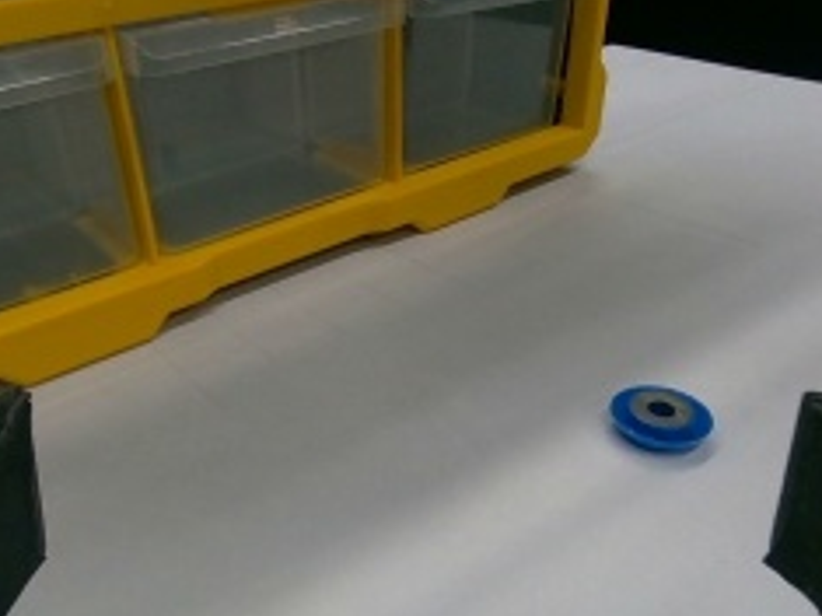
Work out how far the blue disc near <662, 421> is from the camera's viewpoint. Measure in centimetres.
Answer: 22.1 cm
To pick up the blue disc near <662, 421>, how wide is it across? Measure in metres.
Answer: 0.028 m
